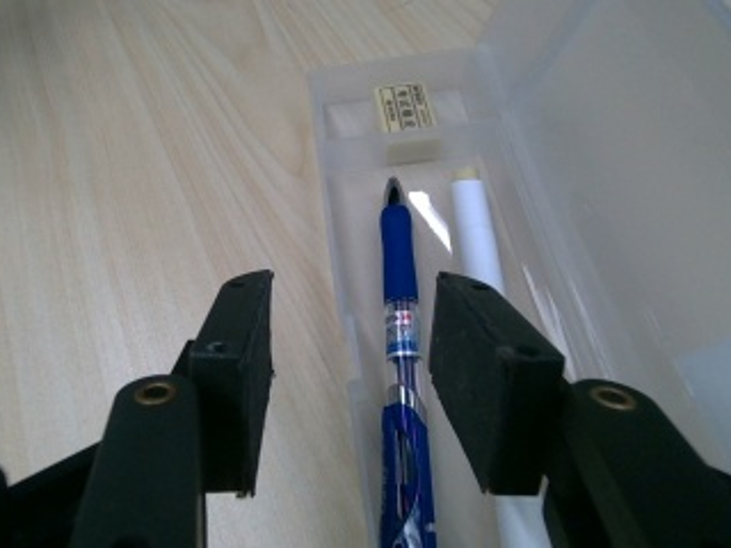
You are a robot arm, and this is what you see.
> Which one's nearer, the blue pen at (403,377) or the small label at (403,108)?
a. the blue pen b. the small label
a
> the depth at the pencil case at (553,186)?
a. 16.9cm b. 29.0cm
a
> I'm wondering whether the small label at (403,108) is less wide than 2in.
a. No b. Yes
b
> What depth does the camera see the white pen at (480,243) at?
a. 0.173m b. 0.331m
a
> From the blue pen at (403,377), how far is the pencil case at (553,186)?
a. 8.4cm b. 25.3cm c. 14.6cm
a
